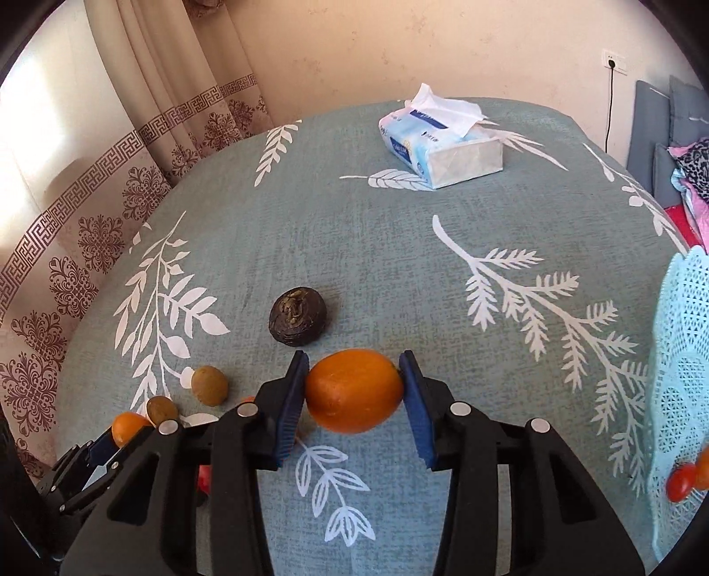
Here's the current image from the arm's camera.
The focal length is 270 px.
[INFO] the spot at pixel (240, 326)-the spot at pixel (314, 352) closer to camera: The spot at pixel (314, 352)
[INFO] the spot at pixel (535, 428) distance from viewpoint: 60 mm
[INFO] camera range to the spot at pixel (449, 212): 217 mm
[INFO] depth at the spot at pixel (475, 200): 218 mm
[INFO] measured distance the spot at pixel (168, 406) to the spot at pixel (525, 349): 244 mm
